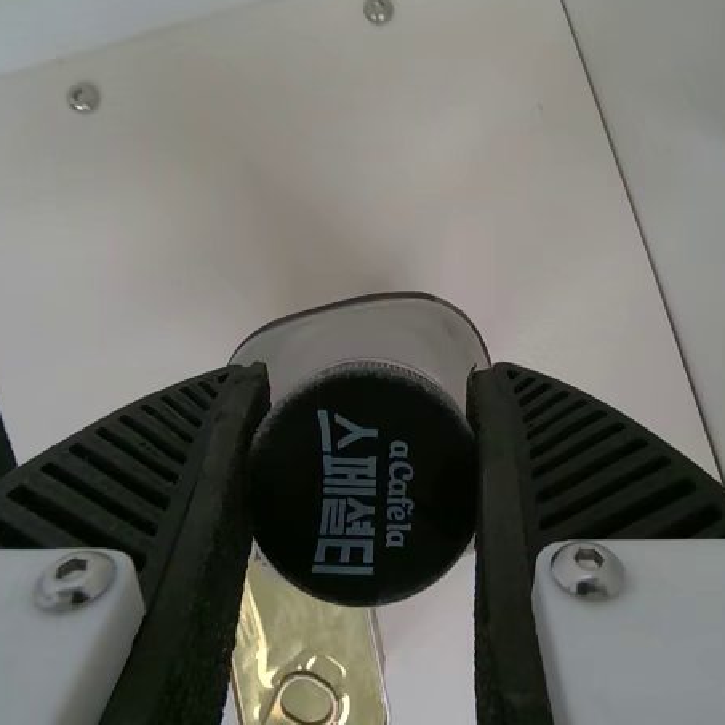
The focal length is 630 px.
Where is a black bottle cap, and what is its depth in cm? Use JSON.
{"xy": [362, 456], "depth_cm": 9.9}
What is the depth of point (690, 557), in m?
0.065
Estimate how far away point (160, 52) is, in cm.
27.7
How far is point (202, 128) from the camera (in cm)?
27.8
